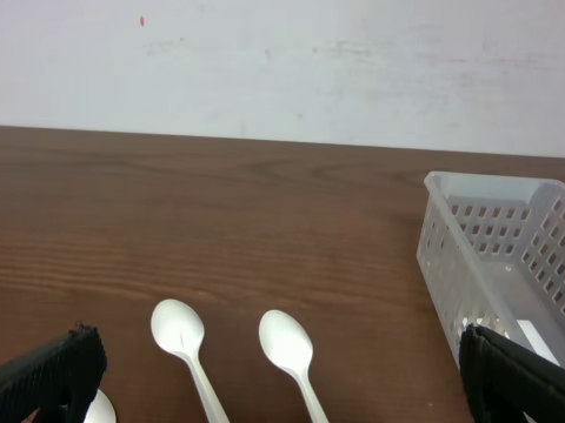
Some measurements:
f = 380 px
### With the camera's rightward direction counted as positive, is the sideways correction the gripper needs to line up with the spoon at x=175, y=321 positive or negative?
Negative.

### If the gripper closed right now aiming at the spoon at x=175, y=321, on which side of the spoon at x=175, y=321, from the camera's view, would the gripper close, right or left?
Right.

